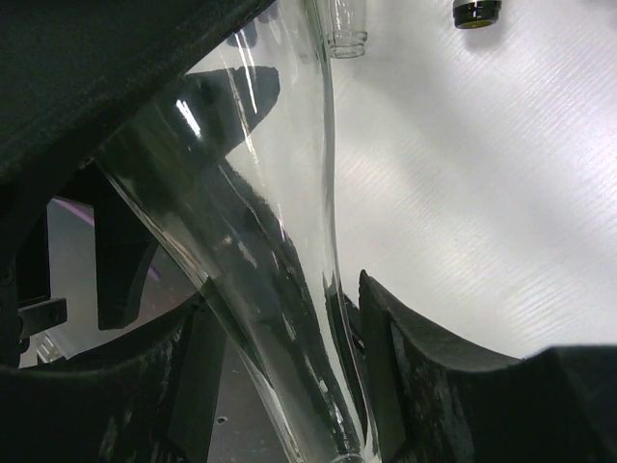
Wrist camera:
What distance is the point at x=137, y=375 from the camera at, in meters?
0.067 m
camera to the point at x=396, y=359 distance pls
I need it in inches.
3.5 in
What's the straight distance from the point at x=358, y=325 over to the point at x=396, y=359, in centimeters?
31.5 cm
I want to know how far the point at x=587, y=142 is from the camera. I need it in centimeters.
26.7 cm
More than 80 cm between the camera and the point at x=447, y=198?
no
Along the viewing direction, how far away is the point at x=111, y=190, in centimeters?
15.1 cm
